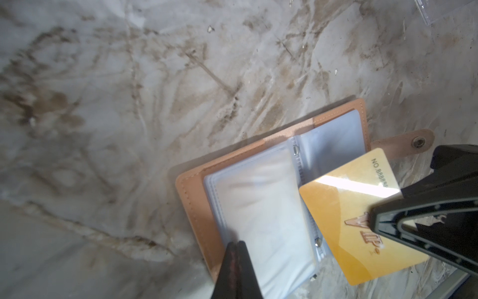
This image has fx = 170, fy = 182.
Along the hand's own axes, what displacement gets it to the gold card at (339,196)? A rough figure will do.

Right 69mm, up 14mm, forward 26mm

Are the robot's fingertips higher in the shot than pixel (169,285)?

Yes

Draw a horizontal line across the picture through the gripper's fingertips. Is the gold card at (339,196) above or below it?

Above

